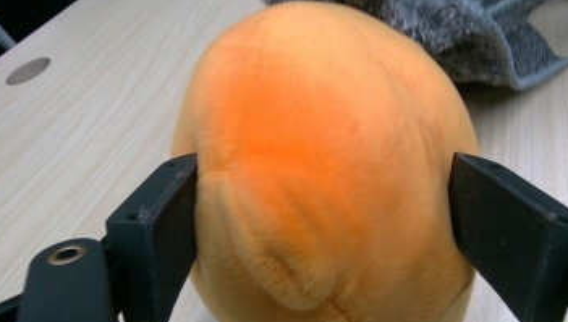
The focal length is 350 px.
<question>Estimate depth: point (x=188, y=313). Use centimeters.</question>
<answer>About 17.4 centimeters.</answer>
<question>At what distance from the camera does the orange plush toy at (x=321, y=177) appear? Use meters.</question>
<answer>The depth is 0.077 meters.</answer>
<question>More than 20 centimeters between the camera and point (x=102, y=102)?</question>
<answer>yes</answer>
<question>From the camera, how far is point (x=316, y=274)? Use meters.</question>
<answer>Maybe 0.075 meters.</answer>
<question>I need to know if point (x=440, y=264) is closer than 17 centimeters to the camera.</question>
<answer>yes</answer>
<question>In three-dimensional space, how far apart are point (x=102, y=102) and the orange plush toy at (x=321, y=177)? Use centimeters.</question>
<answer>Straight line: 29.9 centimeters.</answer>
